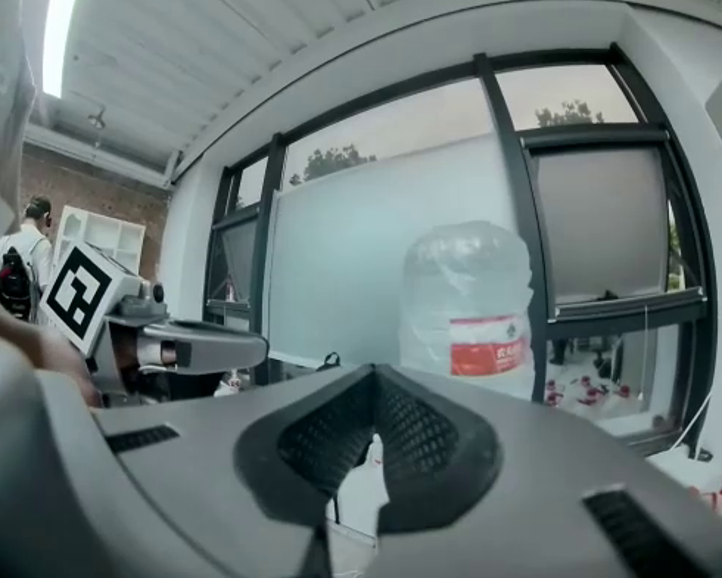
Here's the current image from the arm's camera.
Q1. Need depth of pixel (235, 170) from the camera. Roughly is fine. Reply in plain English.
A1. It's 203 centimeters away.

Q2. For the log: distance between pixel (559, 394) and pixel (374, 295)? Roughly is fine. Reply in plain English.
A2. Roughly 106 centimeters in a straight line.

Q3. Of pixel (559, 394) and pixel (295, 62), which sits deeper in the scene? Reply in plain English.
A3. That's pixel (295, 62).

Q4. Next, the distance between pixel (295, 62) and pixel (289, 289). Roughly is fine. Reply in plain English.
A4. Best guess: 162 centimeters.

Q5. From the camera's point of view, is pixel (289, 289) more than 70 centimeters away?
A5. yes

